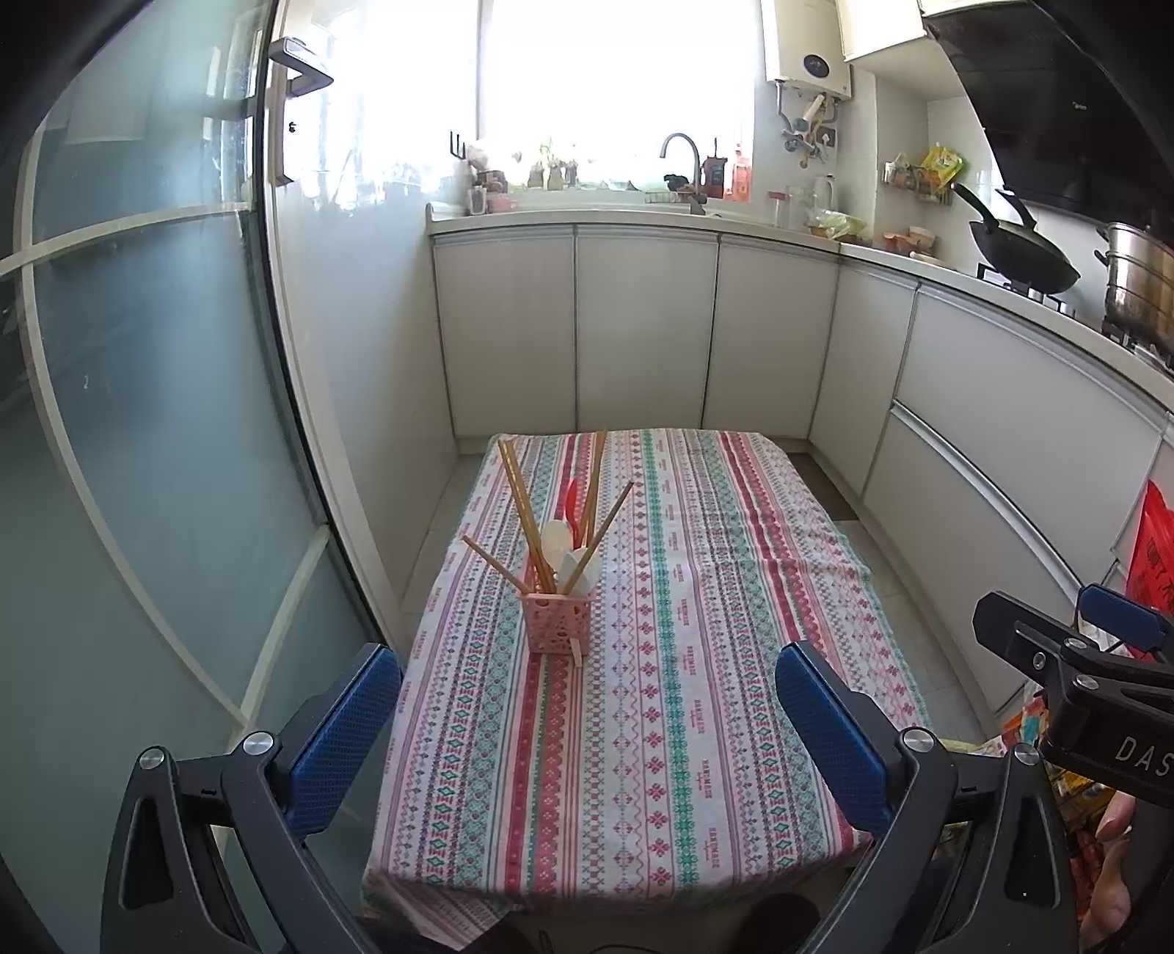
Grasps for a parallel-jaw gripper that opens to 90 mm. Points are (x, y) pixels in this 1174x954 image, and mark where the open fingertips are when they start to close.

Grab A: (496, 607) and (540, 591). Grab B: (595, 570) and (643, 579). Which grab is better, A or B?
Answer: A

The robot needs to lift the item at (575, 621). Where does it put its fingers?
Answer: [[557, 571], [603, 583]]

